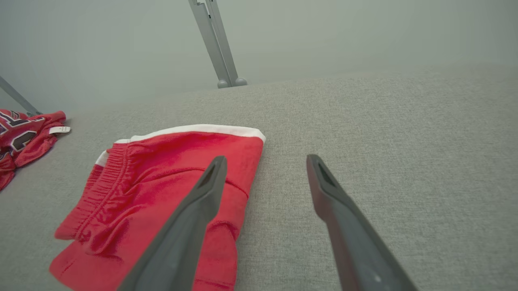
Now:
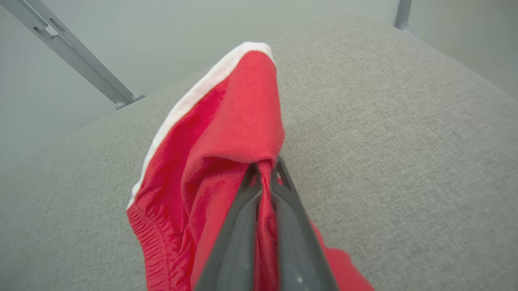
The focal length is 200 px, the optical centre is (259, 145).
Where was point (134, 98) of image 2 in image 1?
[237, 81]
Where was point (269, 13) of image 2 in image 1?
[405, 40]
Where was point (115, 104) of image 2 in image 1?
[218, 81]
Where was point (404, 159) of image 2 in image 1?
out of view
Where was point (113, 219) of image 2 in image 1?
[259, 190]
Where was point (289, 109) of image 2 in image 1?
[484, 146]
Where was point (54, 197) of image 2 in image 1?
hidden
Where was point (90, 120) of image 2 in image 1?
[191, 87]
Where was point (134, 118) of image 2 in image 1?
[272, 98]
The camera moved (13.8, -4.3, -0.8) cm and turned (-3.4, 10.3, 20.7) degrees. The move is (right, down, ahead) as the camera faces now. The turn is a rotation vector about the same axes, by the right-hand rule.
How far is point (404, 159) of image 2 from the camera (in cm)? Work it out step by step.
Match in image 1: out of view, so can't triangulate
Depth ~ 17.2 cm
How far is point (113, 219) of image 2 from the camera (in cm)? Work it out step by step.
Match in image 1: (259, 190)
Lens distortion: small
With the camera's turn undone = (259, 190) rotated by (3.4, -10.3, -20.7) degrees = (238, 182)
Disparity in x = 238 - 113 = 125 px
Pixels from centre = 238 - 259 = -21 px
Depth = (focal length * move right - pixels from centre * move ahead) / disparity = (200 * 13.8 - (-21) * (-0.8)) / 125 = (2760 - 16.8) / 125 = 2743.2 / 125 = 21.9 cm
